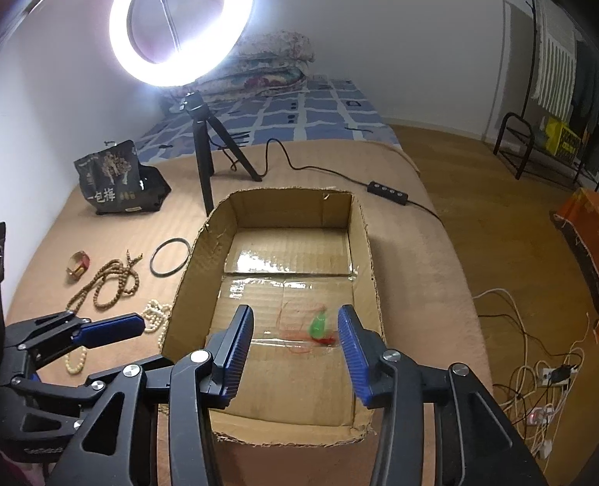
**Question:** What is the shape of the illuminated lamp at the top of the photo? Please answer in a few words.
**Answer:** A circular ring

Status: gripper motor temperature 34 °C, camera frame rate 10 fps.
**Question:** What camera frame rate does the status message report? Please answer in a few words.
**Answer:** 10 fps

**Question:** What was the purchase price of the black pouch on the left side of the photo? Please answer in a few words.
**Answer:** Cannot be determined from the photo

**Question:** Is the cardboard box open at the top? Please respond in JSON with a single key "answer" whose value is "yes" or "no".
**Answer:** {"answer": "yes"}

**Question:** Seen from the camera, which is farther off, the spot at (408, 240) or the dark snack bag at (115, 183)?
**Answer:** the dark snack bag

